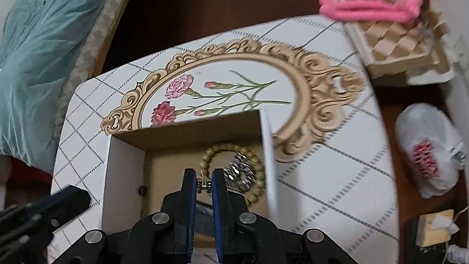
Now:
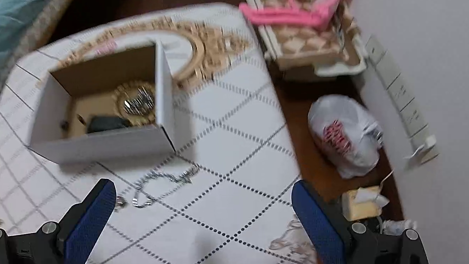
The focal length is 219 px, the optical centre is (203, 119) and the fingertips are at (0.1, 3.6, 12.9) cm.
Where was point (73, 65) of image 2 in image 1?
[149, 128]
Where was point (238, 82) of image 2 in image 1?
[353, 146]
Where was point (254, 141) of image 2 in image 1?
[365, 226]
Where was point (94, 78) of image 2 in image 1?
[175, 141]
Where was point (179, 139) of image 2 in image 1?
[286, 220]
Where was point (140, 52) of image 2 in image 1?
[238, 118]
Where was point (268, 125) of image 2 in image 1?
[382, 206]
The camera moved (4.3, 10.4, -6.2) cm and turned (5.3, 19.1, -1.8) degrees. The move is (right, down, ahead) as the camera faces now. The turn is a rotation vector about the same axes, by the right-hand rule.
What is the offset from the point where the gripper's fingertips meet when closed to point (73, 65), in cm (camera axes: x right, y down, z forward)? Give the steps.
In image 1: (149, 128)
Lens distortion: too large to triangulate
Depth by eye ~ 25.8 cm
Right of the camera ~ -18.1 cm
Down from the camera ~ -7.5 cm
From the fingertips = (right, down, depth) - fingertips = (-18.1, -7.5, 25.8) - (0.1, 3.6, 12.9) = (-18.2, -11.1, 12.9) cm
If I closed now, would that point be between the fingertips? no
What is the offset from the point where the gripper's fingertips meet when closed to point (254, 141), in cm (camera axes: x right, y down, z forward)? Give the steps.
In image 1: (365, 226)
Lens distortion: too large to triangulate
Depth by eye ~ 25.4 cm
Right of the camera = (x - centre x) * depth / focal length = (254 - 203) * 25.4 / 219 = 5.9 cm
Down from the camera = (y - centre y) * depth / focal length = (141 - 119) * 25.4 / 219 = 2.6 cm
From the fingertips = (right, down, depth) - fingertips = (5.9, 2.6, 25.4) - (0.1, 3.6, 12.9) = (5.8, -1.0, 12.5) cm
If I closed now, would that point be between the fingertips? no
